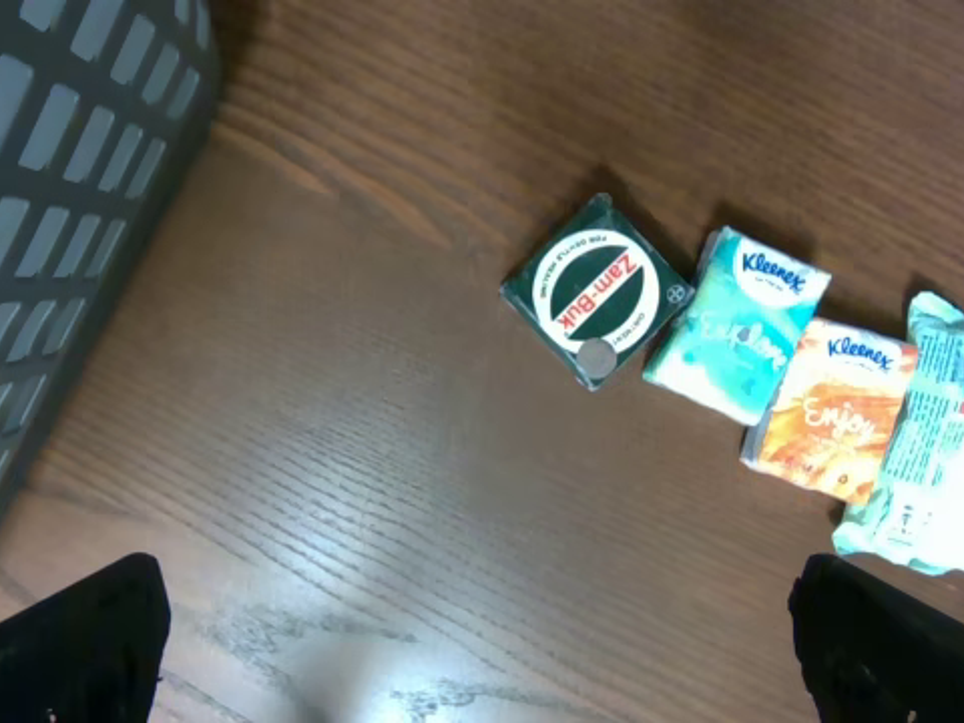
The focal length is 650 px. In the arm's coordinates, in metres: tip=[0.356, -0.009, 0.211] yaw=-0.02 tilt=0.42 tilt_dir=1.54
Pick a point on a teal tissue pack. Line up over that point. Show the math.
Teal tissue pack: at (719, 362)
Going straight down, the gripper lands at: (466, 418)
Error right in the picture ≈ 0.108 m
Error up in the picture ≈ 0.030 m
Picture right, in the arm's axes = (cos(yaw), sin(yaw)) = (cos(-0.02), sin(-0.02)) = (1.000, -0.020)
Picture up, in the arm's axes = (-sin(yaw), cos(yaw)) = (0.020, 1.000)
Move = error right * picture right + error up * picture up = 0.108 * (1.000, -0.020) + 0.030 * (0.020, 1.000) = (0.109, 0.028) m
Goal = tip + move = (0.356, -0.009) + (0.109, 0.028) = (0.465, 0.019) m
Length of the move = sqrt(0.109^2 + 0.028^2) = 0.113 m
Lined up before the move (within 0.02 m)? 0.113 >= 0.02, so no
